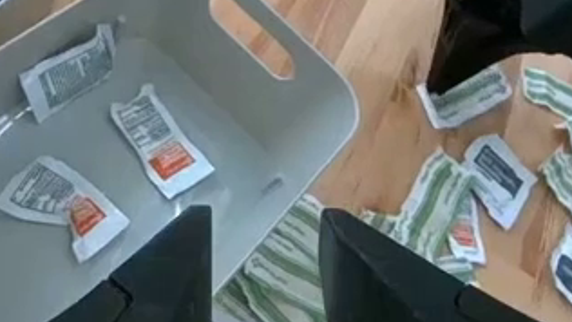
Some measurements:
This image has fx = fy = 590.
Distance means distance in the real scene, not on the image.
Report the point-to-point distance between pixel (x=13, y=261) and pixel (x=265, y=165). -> 0.143 meters
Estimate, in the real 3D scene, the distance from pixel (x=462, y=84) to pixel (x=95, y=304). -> 0.408 meters
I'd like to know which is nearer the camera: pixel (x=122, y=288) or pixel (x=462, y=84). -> Pixel (x=122, y=288)
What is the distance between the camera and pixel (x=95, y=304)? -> 0.067 meters
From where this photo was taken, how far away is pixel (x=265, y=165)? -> 0.333 meters
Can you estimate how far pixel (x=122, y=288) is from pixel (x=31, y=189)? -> 0.222 meters
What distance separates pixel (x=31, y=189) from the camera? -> 0.269 meters
